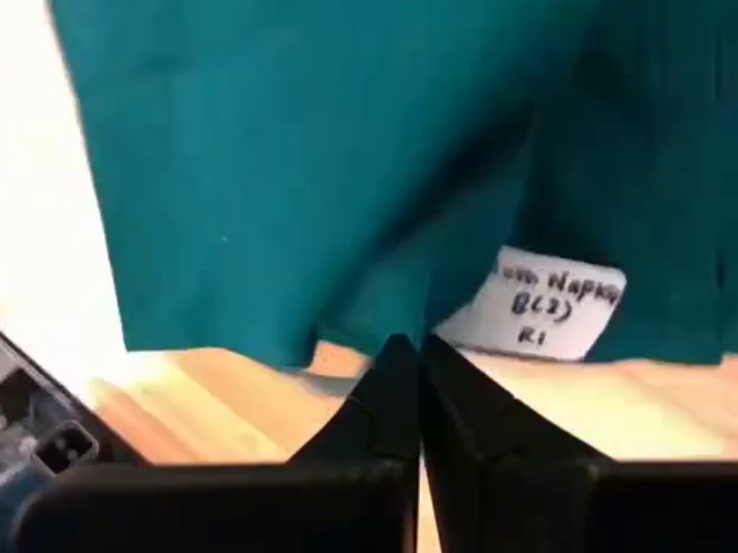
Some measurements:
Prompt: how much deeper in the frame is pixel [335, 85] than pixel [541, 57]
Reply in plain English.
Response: Seen from the camera, pixel [335, 85] lies further off than pixel [541, 57] by about 2.1 cm.

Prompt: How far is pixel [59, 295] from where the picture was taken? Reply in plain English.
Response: The distance from the camera to pixel [59, 295] is 37.3 cm.

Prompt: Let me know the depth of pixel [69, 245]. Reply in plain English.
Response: The distance from the camera to pixel [69, 245] is 32.5 cm.

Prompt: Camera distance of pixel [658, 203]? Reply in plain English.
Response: From where the picture was taken, pixel [658, 203] is about 13.1 cm away.

